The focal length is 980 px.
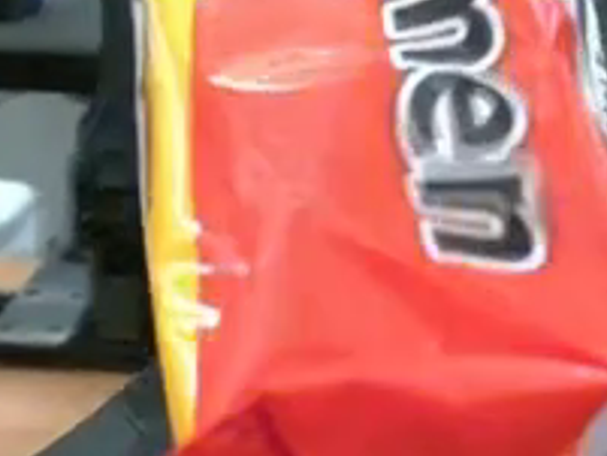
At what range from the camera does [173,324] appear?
0.239ft

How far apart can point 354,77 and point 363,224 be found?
0.042 feet

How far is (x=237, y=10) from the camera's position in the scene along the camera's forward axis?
81 mm

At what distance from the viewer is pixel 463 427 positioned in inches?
2.55

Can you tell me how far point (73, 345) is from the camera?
625mm

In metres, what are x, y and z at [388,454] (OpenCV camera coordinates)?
(0.005, 0.015, 0.064)

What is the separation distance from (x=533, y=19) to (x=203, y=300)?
0.117 feet

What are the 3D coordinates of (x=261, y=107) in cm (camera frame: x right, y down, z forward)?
(-0.3, -1.0, 7.7)

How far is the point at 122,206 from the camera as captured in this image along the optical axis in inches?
23.22

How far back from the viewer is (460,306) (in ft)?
0.225

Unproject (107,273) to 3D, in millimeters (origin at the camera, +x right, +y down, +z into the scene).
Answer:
(-126, 28, 637)

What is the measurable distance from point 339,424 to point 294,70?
1.13 inches

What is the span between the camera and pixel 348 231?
7.1cm

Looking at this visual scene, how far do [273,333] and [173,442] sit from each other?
0.034 ft

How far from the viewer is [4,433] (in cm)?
56.1

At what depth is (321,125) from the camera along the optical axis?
0.075 meters

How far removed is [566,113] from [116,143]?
0.517 metres
